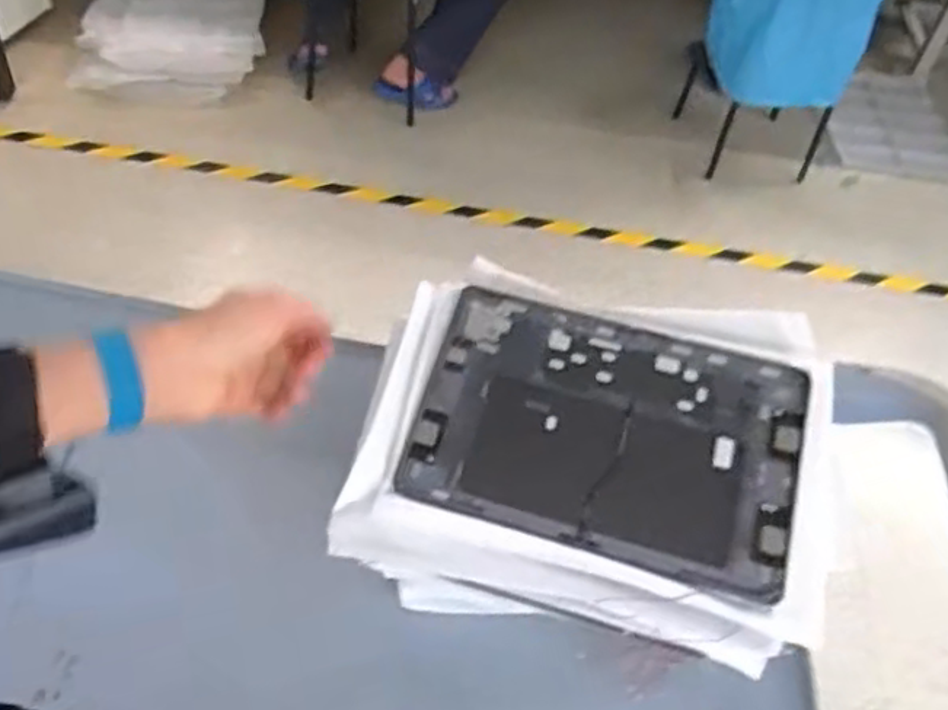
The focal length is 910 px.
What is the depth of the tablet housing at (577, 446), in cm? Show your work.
Opposite edges: (421, 388), (798, 493)
Actual size ~ 27.1 cm
Size in the image = sqrt((798 - 421)**2 + (493 - 388)**2) = 391 px
Depth = focal length * actual size / size in the image = 910 * 27.1 / 391 = 63.1 cm
